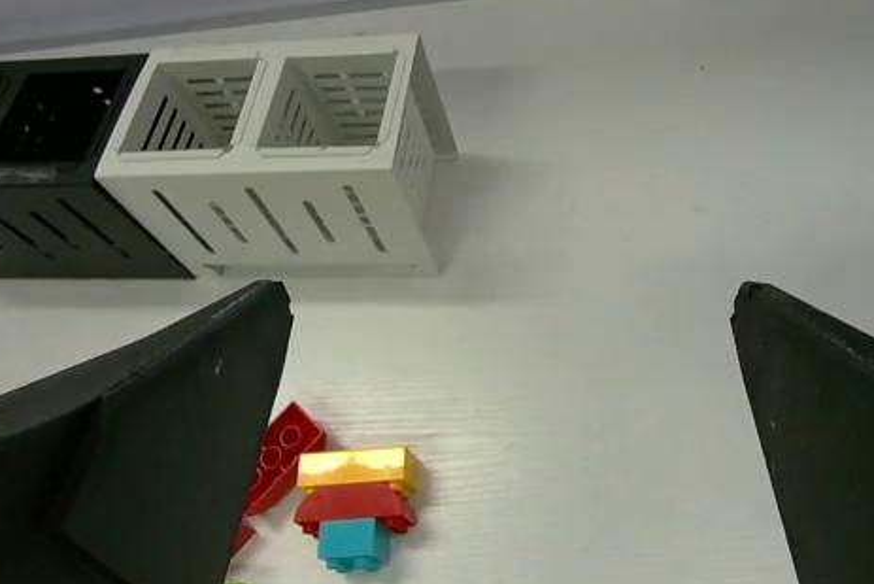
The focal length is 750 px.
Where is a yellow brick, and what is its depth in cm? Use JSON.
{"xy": [365, 465], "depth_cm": 42.3}
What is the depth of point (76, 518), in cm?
7.9
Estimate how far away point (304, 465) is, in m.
0.427
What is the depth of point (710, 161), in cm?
54.0
